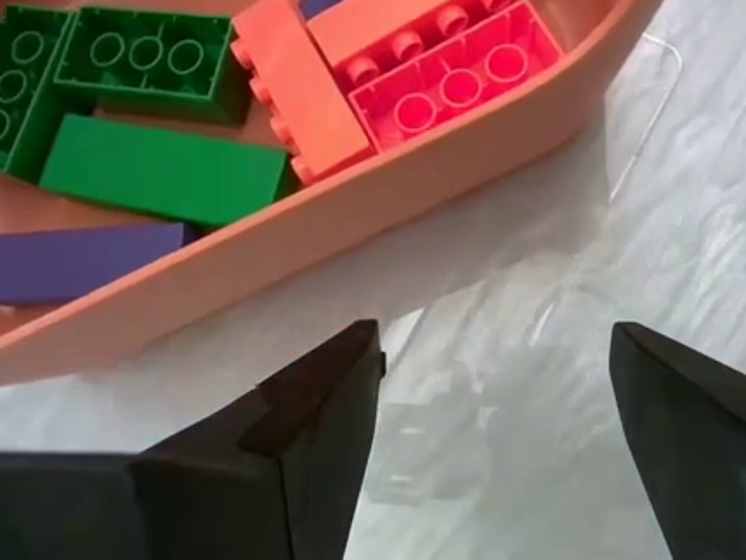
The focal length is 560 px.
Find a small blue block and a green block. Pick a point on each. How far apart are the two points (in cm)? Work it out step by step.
Small blue block: pixel (51, 266), depth ≈ 19.0 cm
Green block: pixel (198, 179), depth ≈ 18.6 cm
Gap in the image plane ≈ 6.0 cm
Depth gap = 19.0 − 18.6 = 0.4 cm
Distance = √(gap in the image plane² + depth gap²) = √(6.0² + 0.4²) = 6.0 cm
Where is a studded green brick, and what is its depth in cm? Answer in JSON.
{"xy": [13, 108], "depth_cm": 20.2}
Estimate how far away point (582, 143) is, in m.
0.19
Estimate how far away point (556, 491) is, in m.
0.17
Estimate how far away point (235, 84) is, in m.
0.20
